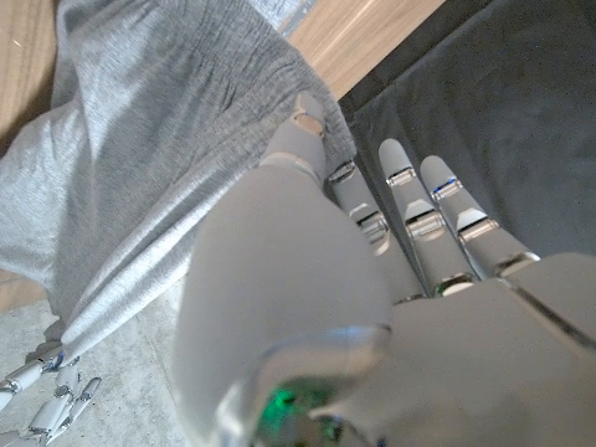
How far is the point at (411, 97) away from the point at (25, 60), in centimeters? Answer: approximately 54 cm
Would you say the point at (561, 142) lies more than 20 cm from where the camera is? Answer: yes
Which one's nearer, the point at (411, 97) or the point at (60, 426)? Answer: the point at (60, 426)
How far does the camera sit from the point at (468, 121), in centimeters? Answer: approximately 48 cm
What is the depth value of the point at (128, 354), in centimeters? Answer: approximately 91 cm
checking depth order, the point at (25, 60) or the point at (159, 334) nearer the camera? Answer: the point at (25, 60)
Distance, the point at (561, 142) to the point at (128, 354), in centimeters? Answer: approximately 119 cm
